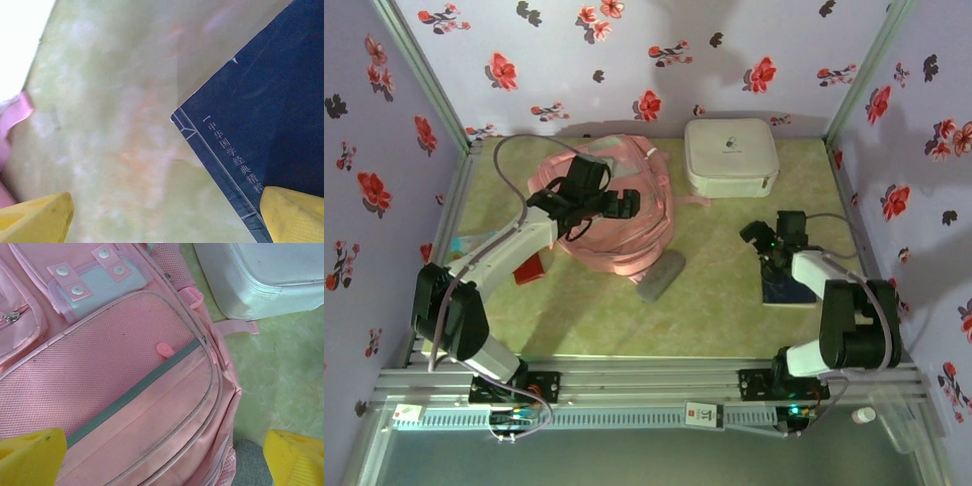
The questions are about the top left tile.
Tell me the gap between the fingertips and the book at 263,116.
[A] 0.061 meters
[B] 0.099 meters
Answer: A
